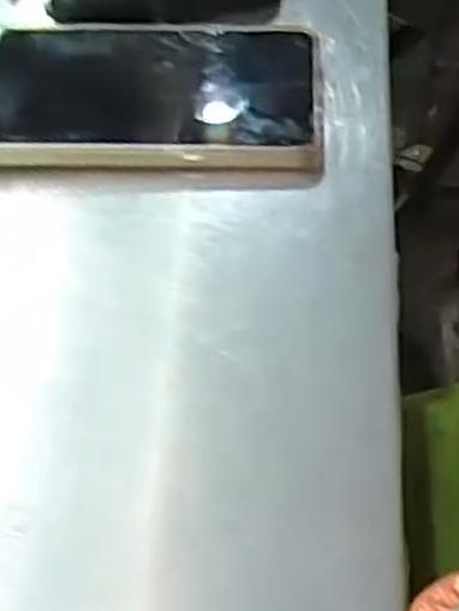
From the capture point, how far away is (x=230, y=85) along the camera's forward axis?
32.9 cm

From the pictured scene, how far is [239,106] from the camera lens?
323mm

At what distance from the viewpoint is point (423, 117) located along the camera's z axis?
1.297m

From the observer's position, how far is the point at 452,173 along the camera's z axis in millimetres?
1190

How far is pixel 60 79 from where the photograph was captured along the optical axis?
343mm

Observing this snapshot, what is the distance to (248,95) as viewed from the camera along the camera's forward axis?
326 millimetres

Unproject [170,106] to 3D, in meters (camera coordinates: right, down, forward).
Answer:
(-0.023, -0.079, 0.327)

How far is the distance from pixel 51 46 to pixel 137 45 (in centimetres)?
3.7

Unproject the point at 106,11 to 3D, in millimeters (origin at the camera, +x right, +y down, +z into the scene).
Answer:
(-55, -131, 369)

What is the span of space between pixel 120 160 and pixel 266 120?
0.191 ft

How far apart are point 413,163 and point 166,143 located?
100.1 centimetres

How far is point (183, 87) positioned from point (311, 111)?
0.053 meters

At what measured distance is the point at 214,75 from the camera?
0.332 metres

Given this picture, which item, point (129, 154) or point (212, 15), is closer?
point (129, 154)

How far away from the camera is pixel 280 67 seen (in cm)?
33.6

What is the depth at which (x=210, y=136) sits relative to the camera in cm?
31.5

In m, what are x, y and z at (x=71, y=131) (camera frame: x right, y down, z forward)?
(-0.061, -0.067, 0.320)

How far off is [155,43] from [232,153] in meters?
0.070

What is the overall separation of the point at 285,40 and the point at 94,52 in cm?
8.1
